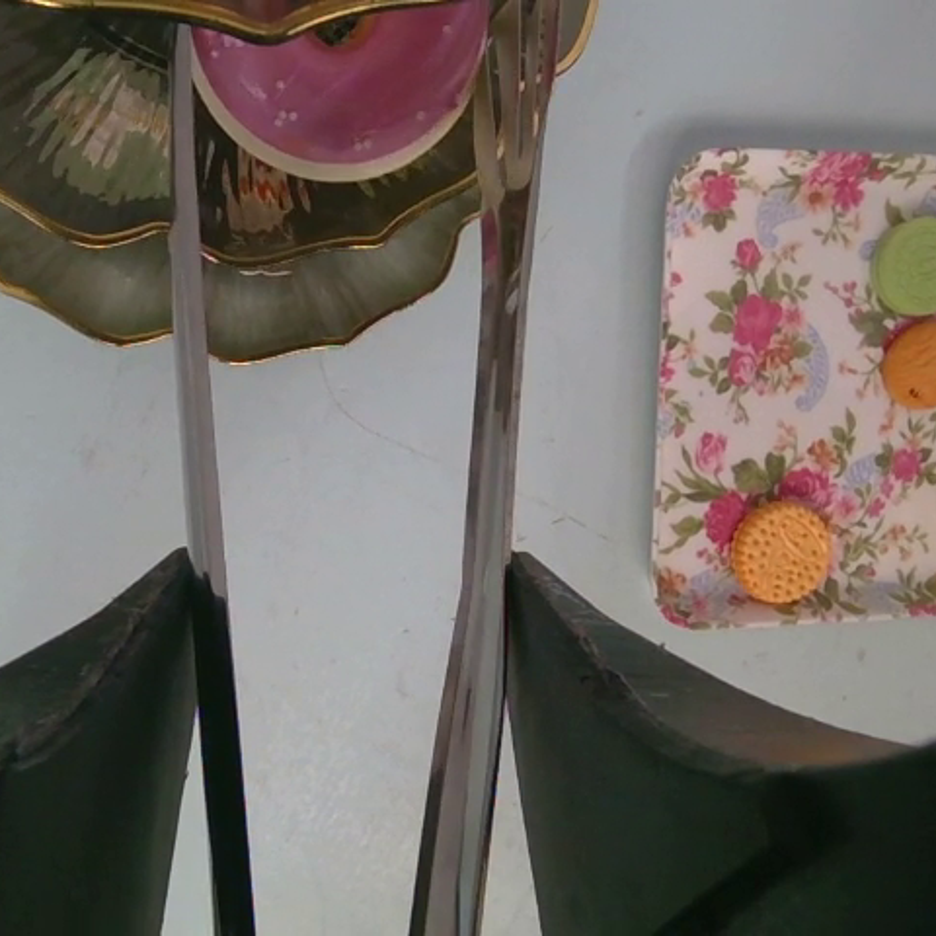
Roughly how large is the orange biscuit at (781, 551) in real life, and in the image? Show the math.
Physical size ≈ 4.8 cm
Edge pixels: (781, 502), (781, 603)
Apparent size = 603 − 502 = 101 px
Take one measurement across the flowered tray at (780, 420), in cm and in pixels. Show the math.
Physical size ≈ 21.5 cm
Edge pixels: (922, 156), (922, 613)
Apparent size = 613 − 156 = 457 px
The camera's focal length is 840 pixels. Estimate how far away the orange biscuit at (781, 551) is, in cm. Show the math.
Distance = focal length × physical size / apparent size = 840 × 4.8 / 101 = 39.9 cm
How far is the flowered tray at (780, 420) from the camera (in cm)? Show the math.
Distance = focal length × physical size / apparent size = 840 × 21.5 / 457 = 39.5 cm
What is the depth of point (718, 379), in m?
0.383
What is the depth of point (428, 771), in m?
0.389
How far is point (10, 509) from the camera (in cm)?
34.7
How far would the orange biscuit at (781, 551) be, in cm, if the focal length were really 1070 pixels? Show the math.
Distance = focal length × physical size / apparent size = 1070 × 4.8 / 101 = 50.9 cm
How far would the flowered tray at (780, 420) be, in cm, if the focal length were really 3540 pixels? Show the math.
Distance = focal length × physical size / apparent size = 3540 × 21.5 / 457 = 166.5 cm
